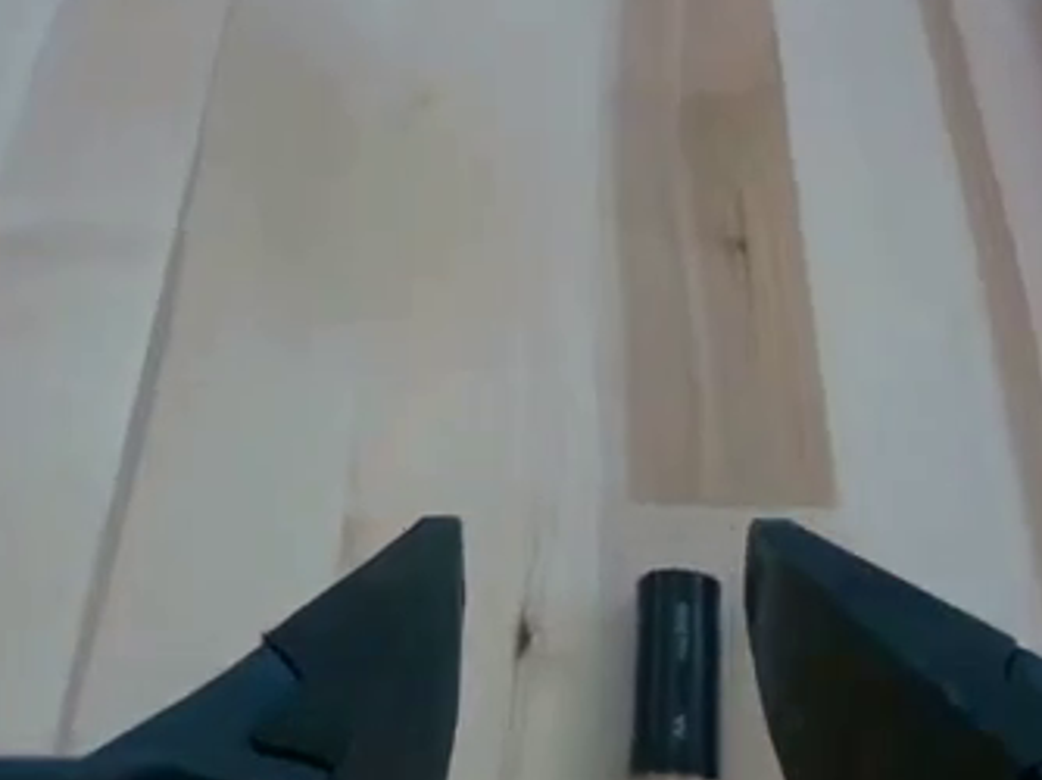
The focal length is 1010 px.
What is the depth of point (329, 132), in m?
0.228
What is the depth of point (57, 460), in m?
0.190
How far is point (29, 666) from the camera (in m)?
0.171
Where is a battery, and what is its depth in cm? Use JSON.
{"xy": [675, 716], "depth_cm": 15.4}
